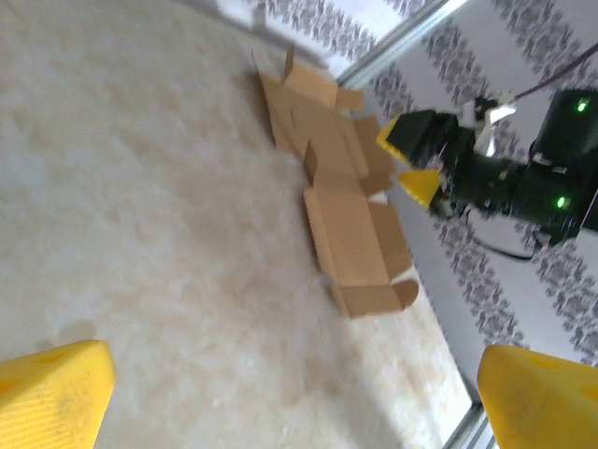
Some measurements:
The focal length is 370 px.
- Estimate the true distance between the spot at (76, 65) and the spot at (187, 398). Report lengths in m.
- 0.327 meters
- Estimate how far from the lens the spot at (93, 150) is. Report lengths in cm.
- 33.2 centimeters
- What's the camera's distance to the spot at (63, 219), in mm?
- 289 millimeters
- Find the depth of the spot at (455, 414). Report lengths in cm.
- 58.8 centimeters
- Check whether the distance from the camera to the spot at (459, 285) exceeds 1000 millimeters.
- no
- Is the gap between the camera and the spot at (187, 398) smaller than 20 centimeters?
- no
